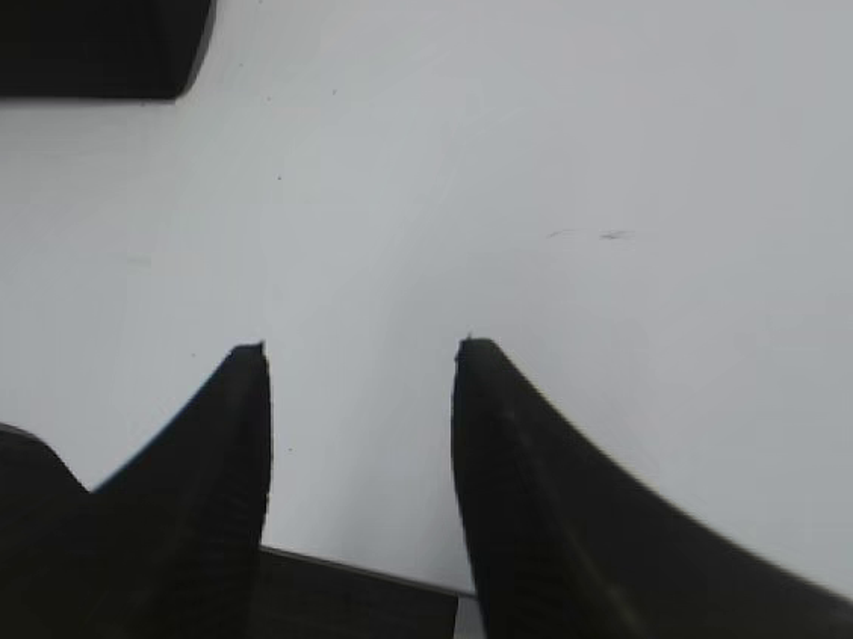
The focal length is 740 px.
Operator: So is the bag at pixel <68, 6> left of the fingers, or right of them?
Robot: left
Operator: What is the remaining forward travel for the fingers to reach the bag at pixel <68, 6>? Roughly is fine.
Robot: 29 centimeters
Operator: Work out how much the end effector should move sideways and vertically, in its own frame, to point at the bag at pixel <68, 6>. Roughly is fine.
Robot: left 14 centimeters and up 3 centimeters
